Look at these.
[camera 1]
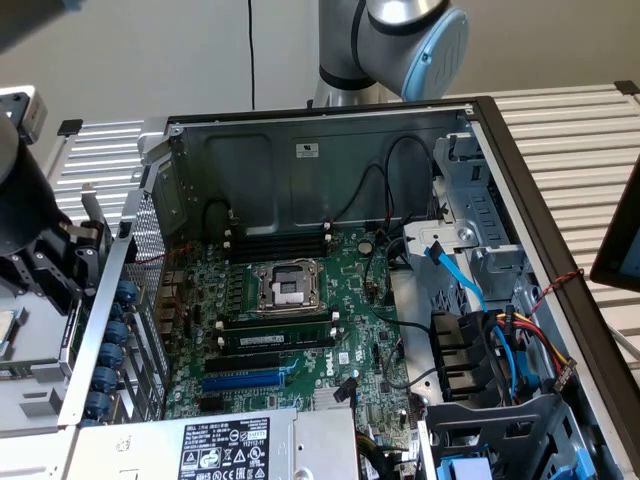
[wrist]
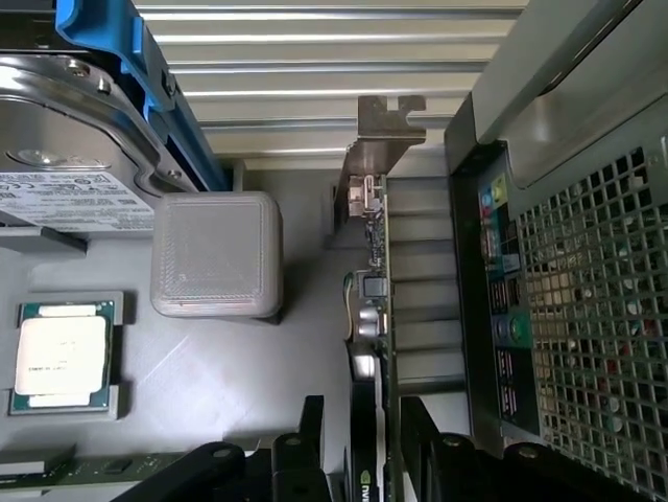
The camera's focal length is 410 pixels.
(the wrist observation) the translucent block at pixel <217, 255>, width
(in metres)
0.03 m
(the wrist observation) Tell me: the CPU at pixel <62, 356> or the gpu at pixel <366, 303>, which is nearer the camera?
the gpu
